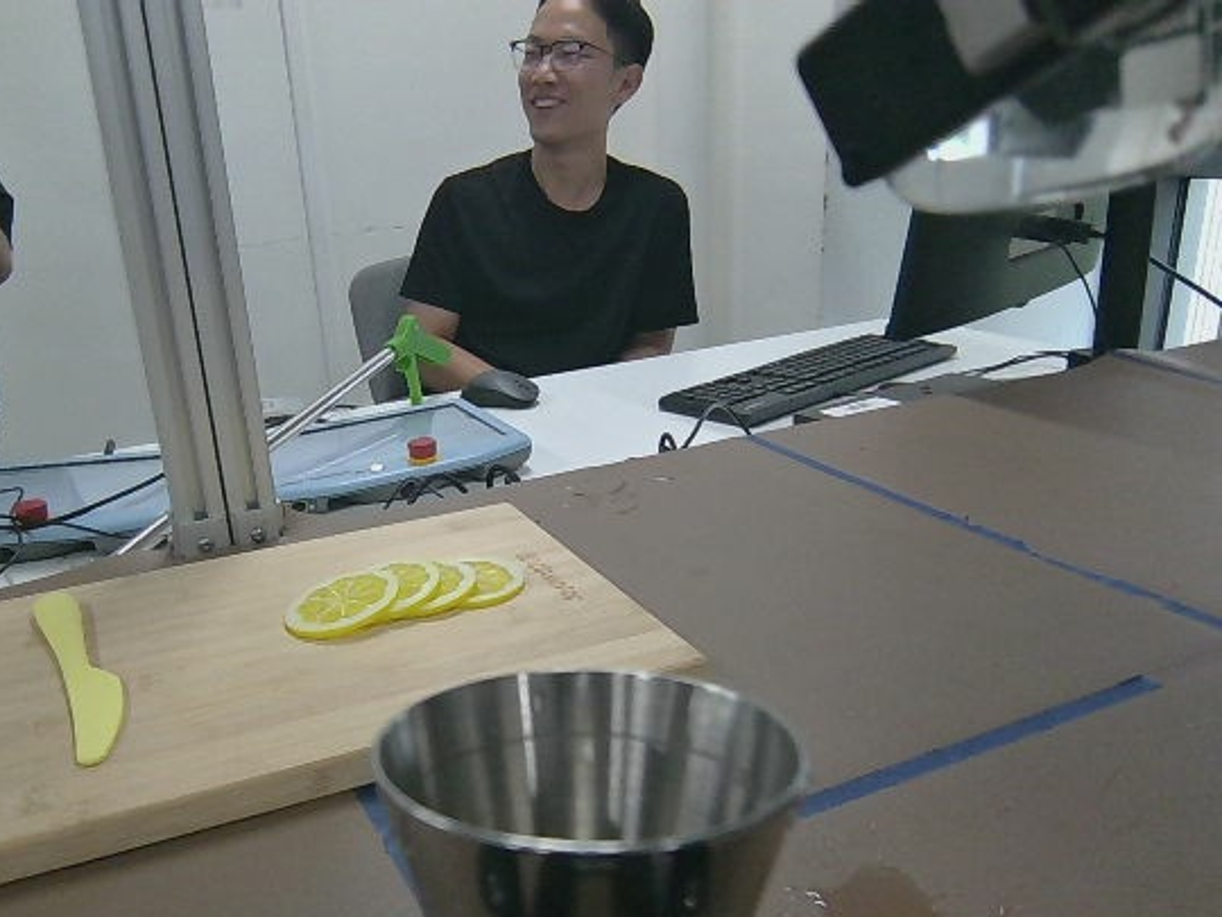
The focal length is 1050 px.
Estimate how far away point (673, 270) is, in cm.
178.9
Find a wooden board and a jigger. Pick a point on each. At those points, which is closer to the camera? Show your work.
Wooden board: at (250, 718), depth ≈ 44.0 cm
Jigger: at (591, 820), depth ≈ 14.1 cm
Depths: 14.1 < 44.0
Closer to the camera: jigger
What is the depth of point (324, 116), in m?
2.418
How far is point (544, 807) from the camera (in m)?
0.141
